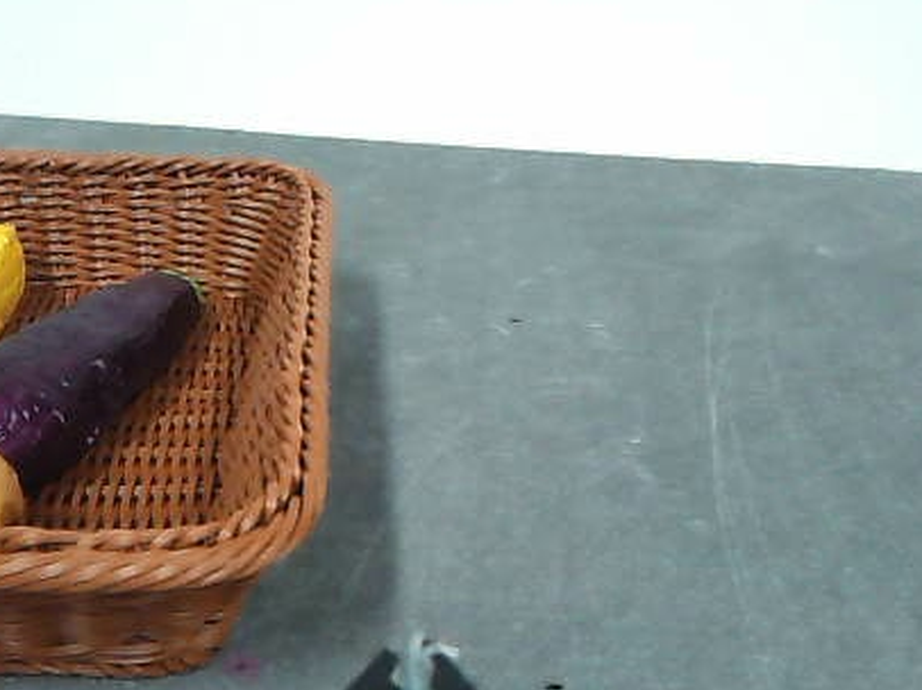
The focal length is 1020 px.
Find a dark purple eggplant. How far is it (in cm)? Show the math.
Pixel: (44, 391)
Opposite edges: (37, 320), (124, 407)
Apparent size = √((124 - 37)² + (407 - 320)²) = 123 px
Actual size ≈ 4.0 cm
Depth = focal length · actual size / apparent size = 1020 · 4.0 / 123 = 33.2 cm
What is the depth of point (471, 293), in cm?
51.0
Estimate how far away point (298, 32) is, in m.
0.668
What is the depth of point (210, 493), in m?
0.347
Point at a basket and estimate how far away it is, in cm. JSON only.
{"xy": [135, 561], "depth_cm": 23.2}
